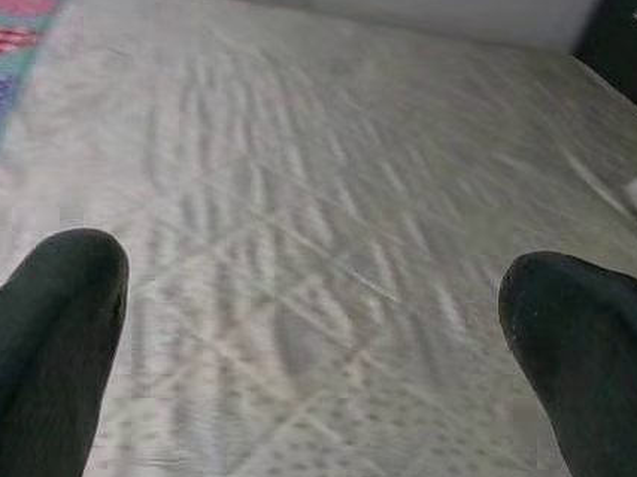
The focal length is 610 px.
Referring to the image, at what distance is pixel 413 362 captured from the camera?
589mm

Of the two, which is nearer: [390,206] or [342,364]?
[342,364]

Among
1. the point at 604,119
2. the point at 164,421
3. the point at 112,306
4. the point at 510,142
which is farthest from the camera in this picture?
the point at 604,119

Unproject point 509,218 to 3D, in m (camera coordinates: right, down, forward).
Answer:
(0.264, -0.028, 0.852)

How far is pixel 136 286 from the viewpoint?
569 millimetres

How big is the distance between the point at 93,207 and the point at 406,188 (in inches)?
16.41

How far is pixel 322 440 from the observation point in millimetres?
496

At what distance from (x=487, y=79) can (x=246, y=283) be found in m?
0.859

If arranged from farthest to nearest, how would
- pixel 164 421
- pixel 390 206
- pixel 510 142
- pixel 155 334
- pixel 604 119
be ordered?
pixel 604 119 > pixel 510 142 > pixel 390 206 > pixel 155 334 > pixel 164 421

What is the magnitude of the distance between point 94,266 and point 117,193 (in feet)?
2.033

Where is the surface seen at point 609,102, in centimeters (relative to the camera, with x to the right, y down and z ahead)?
(62.3, -29.3, 132.7)

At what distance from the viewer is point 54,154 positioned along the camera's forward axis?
696 mm

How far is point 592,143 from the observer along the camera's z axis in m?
1.139

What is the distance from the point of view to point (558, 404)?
89 millimetres

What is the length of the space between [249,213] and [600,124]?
2.757 feet

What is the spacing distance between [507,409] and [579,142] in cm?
71.4

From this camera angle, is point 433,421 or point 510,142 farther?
point 510,142

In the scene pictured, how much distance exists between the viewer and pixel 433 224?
2.588 ft

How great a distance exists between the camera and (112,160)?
71.5cm

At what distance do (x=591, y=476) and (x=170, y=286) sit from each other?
1.741ft

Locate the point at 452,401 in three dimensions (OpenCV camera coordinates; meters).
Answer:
(0.123, 0.150, 0.564)

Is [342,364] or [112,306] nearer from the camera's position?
[112,306]

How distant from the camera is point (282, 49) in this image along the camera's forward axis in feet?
3.654
